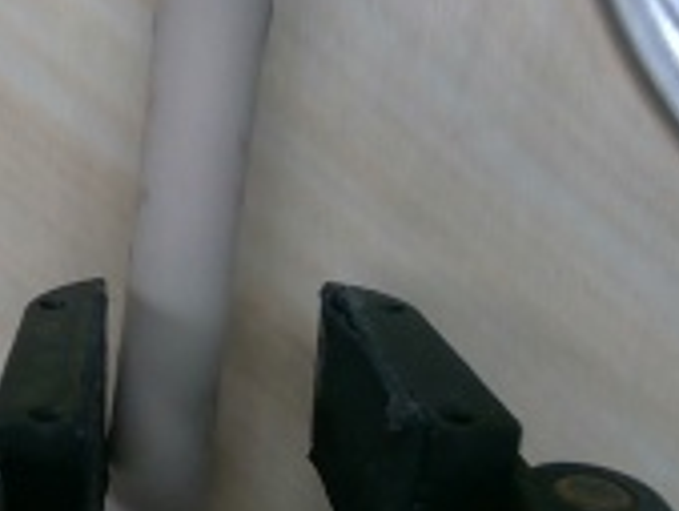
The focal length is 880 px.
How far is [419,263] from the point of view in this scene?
0.424 feet

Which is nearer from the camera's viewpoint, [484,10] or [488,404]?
[488,404]

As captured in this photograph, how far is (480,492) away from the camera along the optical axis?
0.077 metres

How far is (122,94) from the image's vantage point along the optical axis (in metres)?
0.120

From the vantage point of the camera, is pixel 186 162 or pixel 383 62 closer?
pixel 186 162

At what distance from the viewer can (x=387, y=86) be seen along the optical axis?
0.127m

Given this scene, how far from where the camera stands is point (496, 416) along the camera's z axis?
3.07 inches

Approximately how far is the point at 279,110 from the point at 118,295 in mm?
35

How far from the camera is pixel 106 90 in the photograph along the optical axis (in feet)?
0.392

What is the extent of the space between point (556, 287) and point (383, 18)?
0.147 ft

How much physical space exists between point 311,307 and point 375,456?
0.045m

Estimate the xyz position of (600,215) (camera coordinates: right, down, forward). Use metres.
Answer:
(0.035, -0.005, 0.133)

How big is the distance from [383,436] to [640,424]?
0.067 meters

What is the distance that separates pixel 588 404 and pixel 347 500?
0.056 metres

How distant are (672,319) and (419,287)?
0.118ft

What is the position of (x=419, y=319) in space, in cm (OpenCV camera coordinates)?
(0.8, 0.7, 9.4)

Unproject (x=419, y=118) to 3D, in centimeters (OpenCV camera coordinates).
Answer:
(1.0, -1.9, 12.8)

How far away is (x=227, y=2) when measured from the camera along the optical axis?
0.093 m

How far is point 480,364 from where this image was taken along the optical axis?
13.2cm

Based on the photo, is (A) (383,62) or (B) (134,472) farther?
(A) (383,62)

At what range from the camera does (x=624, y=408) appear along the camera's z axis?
13.6 centimetres
